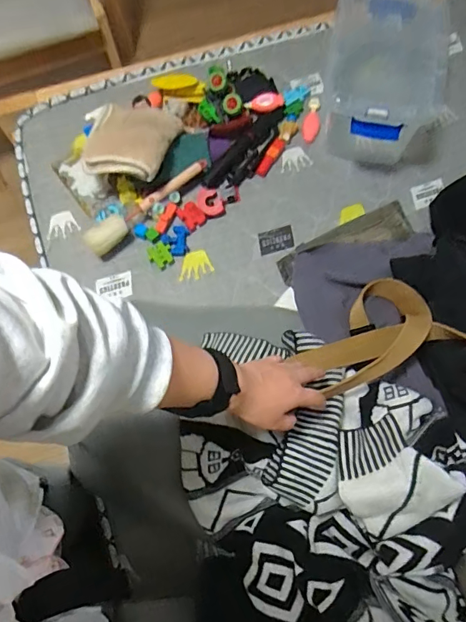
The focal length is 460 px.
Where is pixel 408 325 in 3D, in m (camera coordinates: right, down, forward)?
(0.232, 0.020, 0.603)

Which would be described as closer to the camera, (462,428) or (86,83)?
(462,428)

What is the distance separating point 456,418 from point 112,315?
53.0 centimetres

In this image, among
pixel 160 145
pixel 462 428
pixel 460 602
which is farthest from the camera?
pixel 160 145

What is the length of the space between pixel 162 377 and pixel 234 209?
0.618 meters

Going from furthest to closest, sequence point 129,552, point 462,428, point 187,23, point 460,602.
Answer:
point 187,23, point 129,552, point 462,428, point 460,602

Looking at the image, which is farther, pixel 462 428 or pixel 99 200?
pixel 99 200

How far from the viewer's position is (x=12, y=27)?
1.263 meters

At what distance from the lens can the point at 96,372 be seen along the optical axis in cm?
29.8

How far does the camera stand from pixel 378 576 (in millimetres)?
527

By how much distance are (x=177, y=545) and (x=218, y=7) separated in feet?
6.018

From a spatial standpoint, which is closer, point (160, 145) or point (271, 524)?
point (271, 524)

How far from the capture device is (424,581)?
538mm

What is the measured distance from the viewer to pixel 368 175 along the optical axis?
36.94 inches

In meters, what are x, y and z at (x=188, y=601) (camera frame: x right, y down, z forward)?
(-0.065, 0.419, 0.634)

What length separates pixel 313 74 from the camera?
3.277 ft

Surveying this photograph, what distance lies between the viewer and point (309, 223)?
900 millimetres

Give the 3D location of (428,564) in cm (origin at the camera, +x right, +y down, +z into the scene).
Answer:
(23.5, 30.5, 52.2)

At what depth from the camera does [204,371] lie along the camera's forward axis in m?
0.412

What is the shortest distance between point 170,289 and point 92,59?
30.88 inches

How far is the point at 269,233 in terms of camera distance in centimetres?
90.5

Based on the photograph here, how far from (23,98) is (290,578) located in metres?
1.047

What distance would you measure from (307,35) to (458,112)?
0.357 meters
